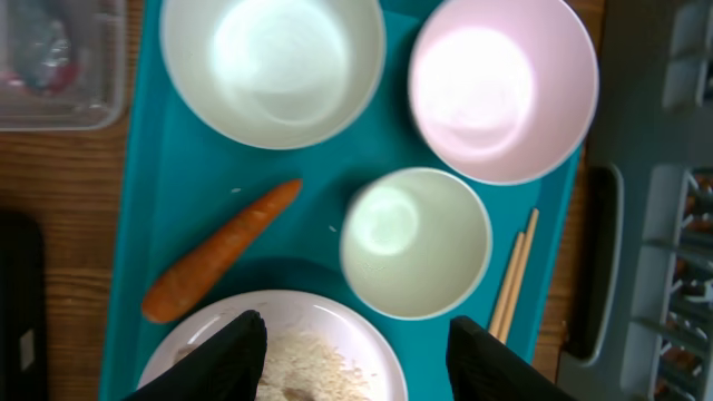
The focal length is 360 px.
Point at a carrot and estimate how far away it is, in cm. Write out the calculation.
Location: (186, 282)
Edges: (148, 320), (285, 183)
Apparent size = √((285 - 148)² + (320 - 183)²) = 194 px
Physical size ≈ 12.0 cm
Depth = focal length × physical size / apparent size = 360 × 12.0 / 194 = 22.3 cm
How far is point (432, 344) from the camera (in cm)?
27.8
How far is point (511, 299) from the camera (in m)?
0.278
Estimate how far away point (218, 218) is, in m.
0.247
